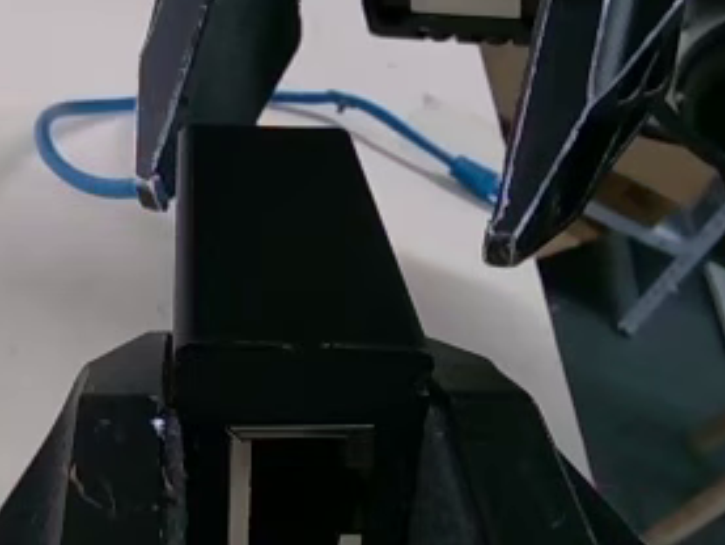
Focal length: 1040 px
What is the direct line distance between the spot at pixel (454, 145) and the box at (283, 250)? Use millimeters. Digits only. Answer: 378
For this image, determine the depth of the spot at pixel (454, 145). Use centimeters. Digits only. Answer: 46.4
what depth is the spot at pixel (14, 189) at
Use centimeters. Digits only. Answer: 30.9
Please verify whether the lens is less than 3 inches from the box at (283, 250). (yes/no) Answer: no
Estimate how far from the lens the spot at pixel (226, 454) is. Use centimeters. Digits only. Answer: 8.0
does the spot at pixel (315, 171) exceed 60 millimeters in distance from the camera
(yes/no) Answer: yes
